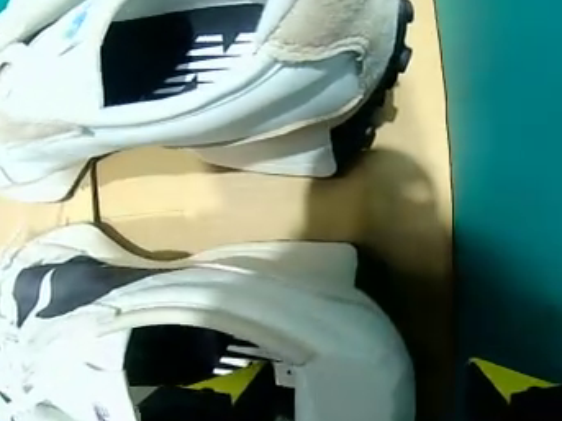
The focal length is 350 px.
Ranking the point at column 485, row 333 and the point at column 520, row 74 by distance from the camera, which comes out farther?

The point at column 485, row 333

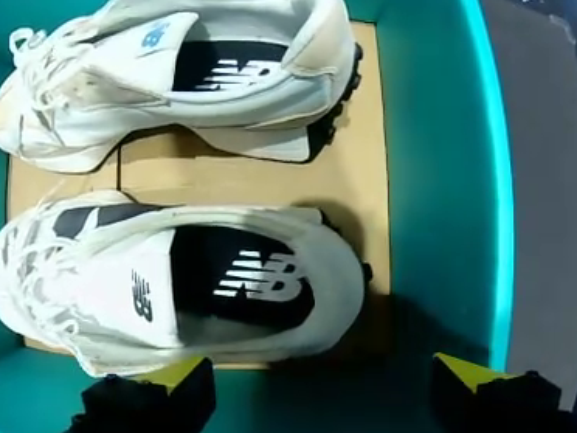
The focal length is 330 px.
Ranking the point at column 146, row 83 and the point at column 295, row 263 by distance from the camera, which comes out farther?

The point at column 295, row 263

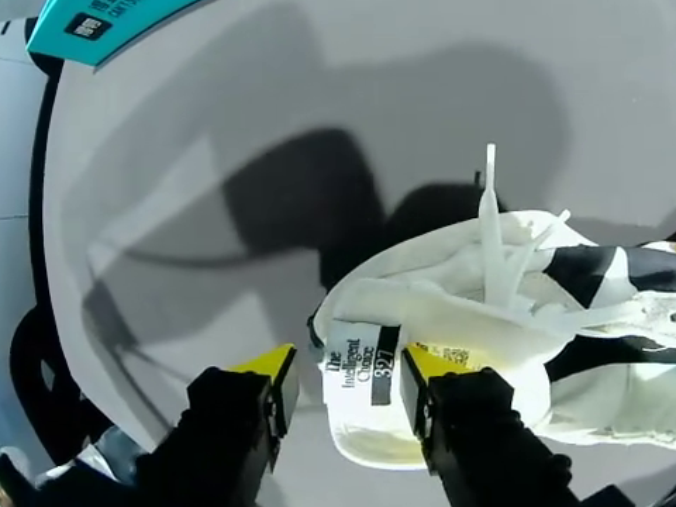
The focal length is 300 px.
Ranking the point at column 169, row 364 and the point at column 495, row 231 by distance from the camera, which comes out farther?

The point at column 169, row 364

